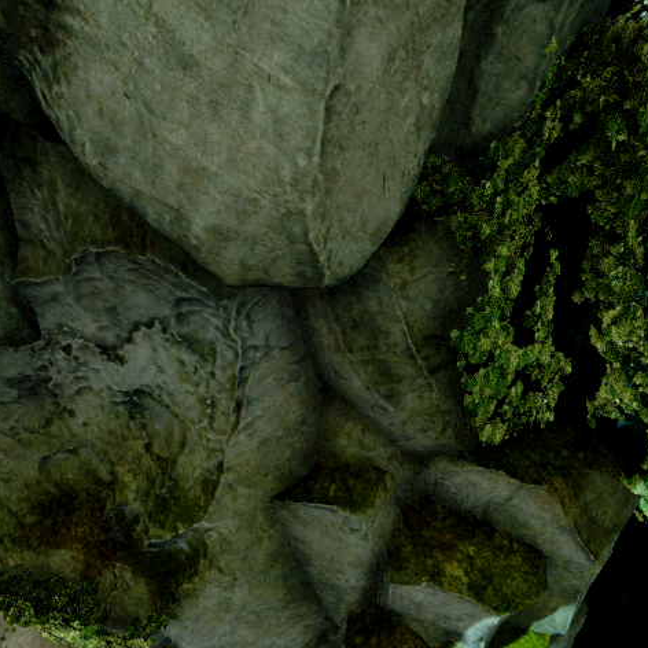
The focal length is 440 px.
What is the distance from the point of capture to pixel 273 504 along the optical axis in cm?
513

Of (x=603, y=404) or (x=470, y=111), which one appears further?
(x=603, y=404)

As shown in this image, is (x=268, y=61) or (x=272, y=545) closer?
(x=268, y=61)

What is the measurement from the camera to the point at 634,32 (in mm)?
3358

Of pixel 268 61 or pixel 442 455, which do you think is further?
pixel 442 455

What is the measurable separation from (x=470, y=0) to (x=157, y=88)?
7.64 feet

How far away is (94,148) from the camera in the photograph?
3.09 m

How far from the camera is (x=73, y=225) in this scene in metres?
3.88

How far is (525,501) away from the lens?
4.63 meters

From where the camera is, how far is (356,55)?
8.22 ft

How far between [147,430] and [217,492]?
1146 mm

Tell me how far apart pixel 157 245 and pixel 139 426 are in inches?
100

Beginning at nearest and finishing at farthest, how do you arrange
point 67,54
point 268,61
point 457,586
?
point 268,61 < point 67,54 < point 457,586

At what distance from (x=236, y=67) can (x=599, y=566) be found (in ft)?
19.5

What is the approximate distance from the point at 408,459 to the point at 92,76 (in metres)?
4.37

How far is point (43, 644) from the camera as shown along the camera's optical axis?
672 centimetres

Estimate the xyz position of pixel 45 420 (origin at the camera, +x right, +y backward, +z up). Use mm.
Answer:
(-3286, -5350, -1170)

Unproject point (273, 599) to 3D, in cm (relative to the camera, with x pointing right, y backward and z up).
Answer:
(-62, -540, -350)

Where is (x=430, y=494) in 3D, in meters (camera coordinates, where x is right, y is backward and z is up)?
(1.30, -5.15, -2.09)

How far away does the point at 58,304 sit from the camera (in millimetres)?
4461

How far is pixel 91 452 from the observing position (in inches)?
215

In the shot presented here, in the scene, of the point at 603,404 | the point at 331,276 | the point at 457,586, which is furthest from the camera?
the point at 603,404

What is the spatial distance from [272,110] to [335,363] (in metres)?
2.61
